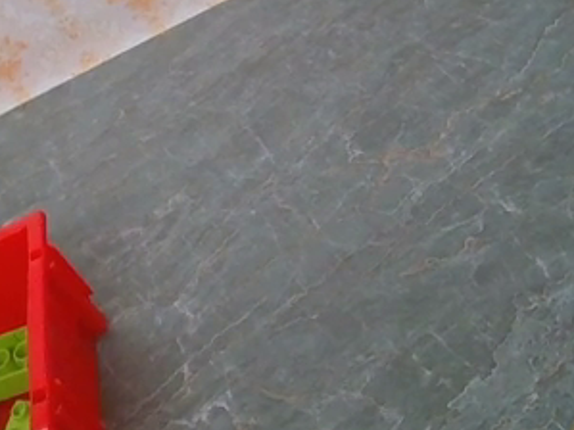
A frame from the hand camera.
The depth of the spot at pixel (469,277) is 39.5 centimetres.
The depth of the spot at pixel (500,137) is 44.7 centimetres.
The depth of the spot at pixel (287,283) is 42.7 centimetres.
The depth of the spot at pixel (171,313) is 44.0 centimetres.
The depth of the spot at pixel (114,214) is 51.1 centimetres.
